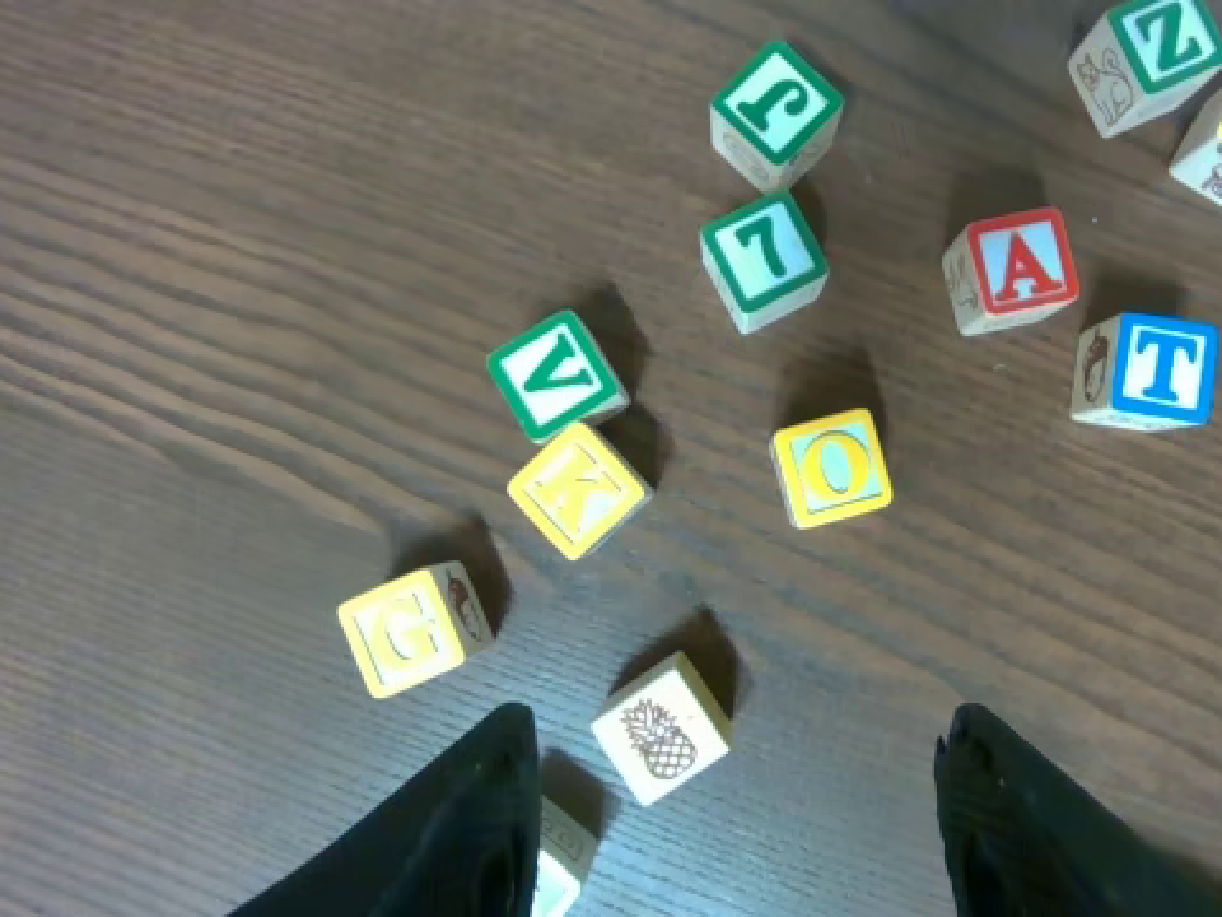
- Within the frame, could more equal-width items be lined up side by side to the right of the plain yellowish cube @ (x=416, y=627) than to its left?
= yes
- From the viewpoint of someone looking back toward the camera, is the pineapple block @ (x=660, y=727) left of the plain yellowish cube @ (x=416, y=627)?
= yes
